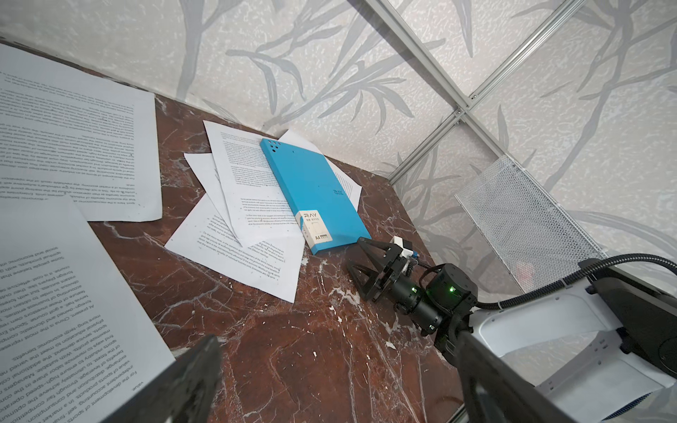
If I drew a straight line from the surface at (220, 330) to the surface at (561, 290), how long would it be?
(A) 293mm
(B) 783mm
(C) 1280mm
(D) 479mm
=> D
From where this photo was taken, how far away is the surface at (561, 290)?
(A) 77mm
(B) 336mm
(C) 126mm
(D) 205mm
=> B
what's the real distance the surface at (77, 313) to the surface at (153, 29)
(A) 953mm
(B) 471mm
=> B
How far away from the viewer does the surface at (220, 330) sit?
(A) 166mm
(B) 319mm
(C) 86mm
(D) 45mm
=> B
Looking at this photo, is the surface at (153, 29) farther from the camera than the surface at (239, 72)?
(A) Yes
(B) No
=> B
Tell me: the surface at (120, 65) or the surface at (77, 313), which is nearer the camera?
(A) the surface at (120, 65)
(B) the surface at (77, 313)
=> B
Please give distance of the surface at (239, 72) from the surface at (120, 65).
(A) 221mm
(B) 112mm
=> A
